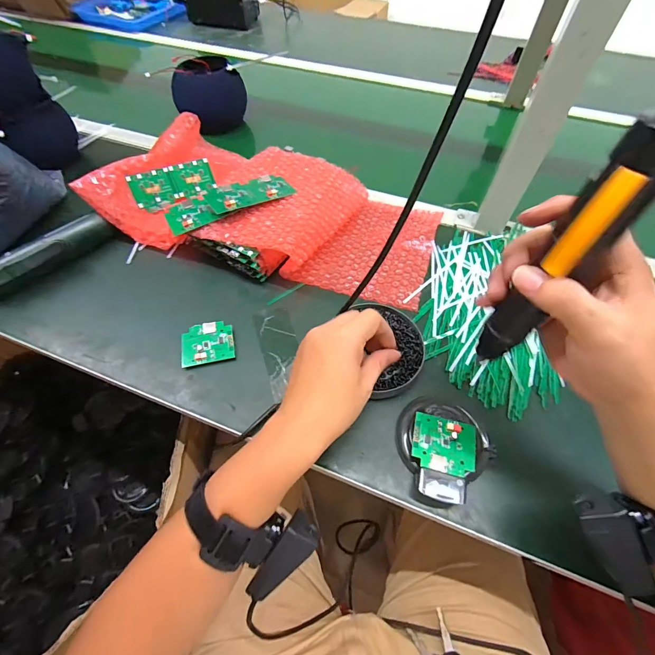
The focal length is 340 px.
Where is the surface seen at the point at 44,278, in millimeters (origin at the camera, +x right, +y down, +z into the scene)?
(-383, -66, 460)

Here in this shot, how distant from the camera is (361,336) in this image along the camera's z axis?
29.0cm

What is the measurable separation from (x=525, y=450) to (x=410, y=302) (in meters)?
0.207

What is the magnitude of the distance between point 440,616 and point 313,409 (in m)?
0.316

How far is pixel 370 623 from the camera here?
1.384ft

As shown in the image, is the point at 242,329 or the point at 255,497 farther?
the point at 242,329

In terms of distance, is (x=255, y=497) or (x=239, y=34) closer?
(x=255, y=497)

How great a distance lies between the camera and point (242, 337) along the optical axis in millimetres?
417

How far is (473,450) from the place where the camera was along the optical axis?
333mm

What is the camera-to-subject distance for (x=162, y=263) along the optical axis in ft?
1.613

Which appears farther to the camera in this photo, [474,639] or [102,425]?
[102,425]

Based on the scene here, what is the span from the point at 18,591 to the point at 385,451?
2.653 feet

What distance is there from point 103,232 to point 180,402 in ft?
0.949

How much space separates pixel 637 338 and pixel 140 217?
0.565m

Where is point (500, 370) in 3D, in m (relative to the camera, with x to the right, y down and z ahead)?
(0.199, 0.049, 0.391)

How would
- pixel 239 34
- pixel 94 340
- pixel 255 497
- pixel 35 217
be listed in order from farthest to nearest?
pixel 239 34 → pixel 35 217 → pixel 94 340 → pixel 255 497

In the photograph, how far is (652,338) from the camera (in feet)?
0.669

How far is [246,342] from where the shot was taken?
413 millimetres

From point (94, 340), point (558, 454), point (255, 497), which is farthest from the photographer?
point (94, 340)

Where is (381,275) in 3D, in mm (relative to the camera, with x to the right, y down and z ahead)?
(75, -71, 471)

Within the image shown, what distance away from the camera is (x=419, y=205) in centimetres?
55.5

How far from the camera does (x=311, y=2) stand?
201.0 centimetres

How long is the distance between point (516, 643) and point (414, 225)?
0.532 meters
